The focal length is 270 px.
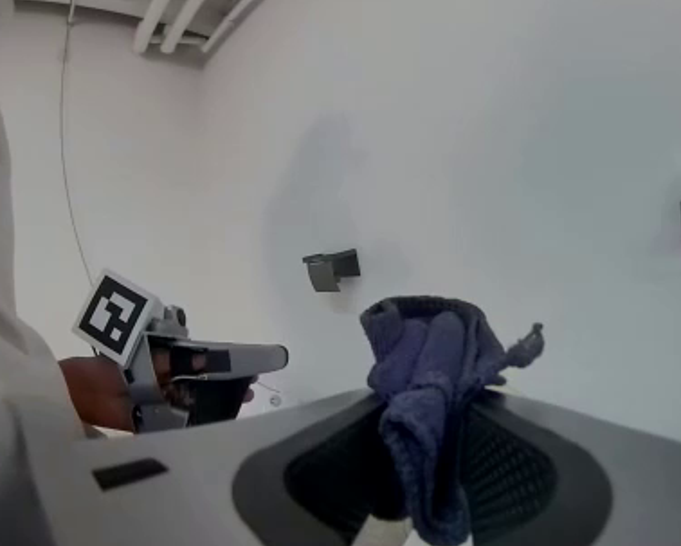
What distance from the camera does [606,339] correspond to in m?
0.463

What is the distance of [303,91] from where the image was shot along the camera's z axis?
1.006 meters

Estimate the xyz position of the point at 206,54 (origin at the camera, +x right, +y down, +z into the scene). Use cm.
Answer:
(-100.6, -141.5, 154.9)

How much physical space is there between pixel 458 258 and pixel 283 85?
1.050m

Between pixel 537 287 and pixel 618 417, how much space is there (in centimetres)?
47.2

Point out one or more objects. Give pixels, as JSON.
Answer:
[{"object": "cloth", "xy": [424, 399]}]

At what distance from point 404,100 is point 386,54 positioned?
0.190 metres

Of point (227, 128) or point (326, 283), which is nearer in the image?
point (326, 283)

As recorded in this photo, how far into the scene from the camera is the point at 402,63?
70.1 cm

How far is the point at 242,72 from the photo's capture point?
1.295 metres

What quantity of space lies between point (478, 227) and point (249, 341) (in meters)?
1.501

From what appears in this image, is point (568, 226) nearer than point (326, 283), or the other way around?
point (568, 226)

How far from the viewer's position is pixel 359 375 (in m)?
1.101

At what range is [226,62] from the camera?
1399 millimetres

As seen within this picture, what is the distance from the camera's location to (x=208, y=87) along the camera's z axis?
5.210 ft

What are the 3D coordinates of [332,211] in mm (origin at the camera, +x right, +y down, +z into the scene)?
(-34, -223, 1005)

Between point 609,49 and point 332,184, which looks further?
point 332,184

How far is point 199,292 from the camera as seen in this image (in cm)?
169.7
